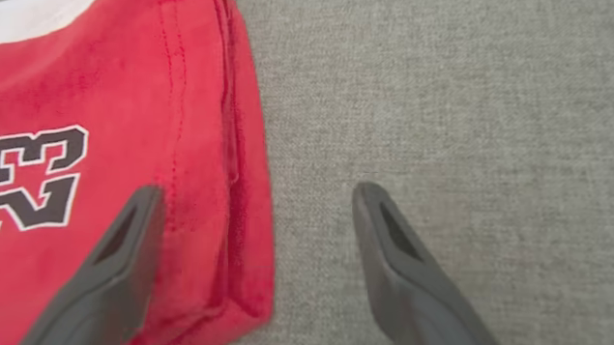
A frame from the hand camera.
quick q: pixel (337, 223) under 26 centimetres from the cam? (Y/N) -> Y
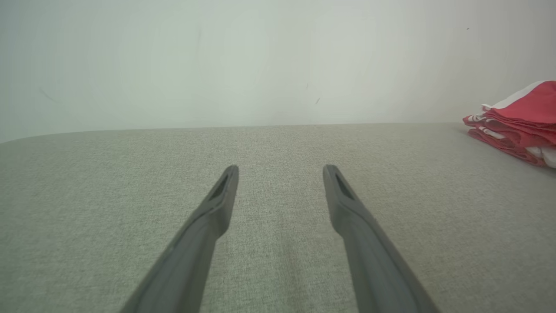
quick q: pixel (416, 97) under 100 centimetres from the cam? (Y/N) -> Y
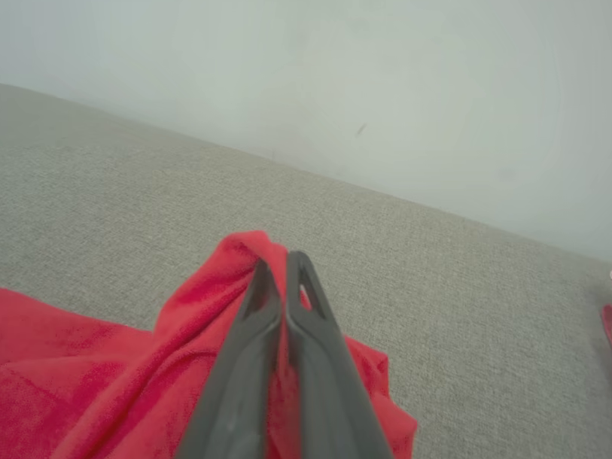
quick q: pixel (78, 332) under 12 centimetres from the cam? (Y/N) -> N
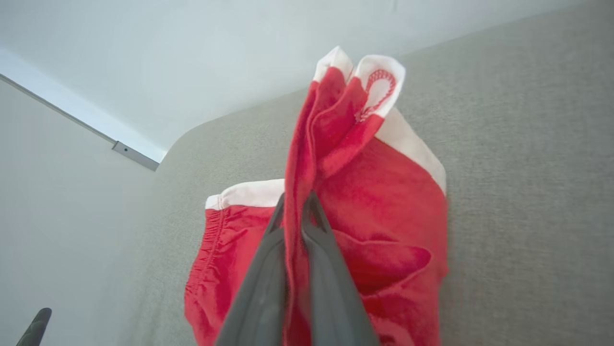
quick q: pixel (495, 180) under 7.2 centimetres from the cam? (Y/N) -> N
